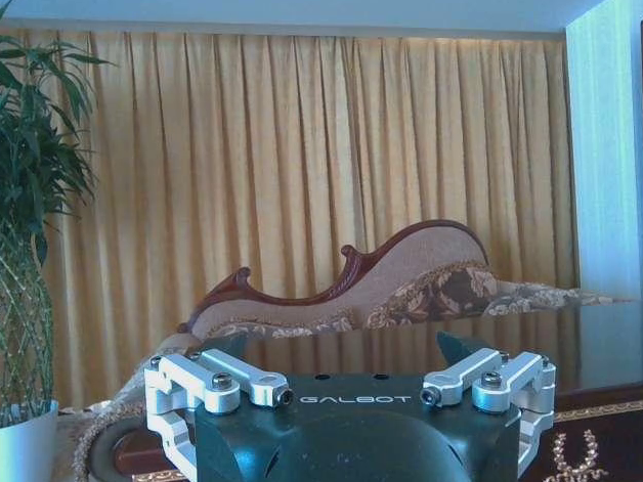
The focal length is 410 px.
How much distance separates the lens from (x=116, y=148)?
2.451 metres

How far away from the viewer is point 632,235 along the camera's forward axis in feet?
7.109

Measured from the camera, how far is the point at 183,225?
8.290 ft

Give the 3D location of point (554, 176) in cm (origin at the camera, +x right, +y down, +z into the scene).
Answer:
(171.0, -47.4, 294.6)

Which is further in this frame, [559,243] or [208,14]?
[559,243]

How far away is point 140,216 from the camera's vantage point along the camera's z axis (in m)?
2.482

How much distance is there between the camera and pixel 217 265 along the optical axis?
2555mm

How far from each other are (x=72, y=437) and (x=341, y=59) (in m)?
2.762

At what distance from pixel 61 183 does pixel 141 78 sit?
0.811 meters

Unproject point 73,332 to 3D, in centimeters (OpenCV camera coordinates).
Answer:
(-147.6, 54.2, 237.6)

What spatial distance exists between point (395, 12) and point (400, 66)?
510 mm

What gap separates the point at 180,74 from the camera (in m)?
2.513

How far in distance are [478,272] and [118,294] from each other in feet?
6.806

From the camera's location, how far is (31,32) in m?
2.373

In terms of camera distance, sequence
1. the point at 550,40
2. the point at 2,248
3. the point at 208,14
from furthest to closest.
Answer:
the point at 550,40 > the point at 208,14 > the point at 2,248

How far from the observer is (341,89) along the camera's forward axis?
2652 millimetres

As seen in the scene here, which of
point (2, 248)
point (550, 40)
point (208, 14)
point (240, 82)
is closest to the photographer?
point (2, 248)

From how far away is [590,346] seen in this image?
0.728 metres

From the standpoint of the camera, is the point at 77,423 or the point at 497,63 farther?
the point at 497,63

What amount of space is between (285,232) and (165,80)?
47.24 inches

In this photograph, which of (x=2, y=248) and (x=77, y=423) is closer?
(x=2, y=248)

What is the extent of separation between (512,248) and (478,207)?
374 mm

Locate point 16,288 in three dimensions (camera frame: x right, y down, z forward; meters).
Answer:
(-1.321, 0.205, 1.734)
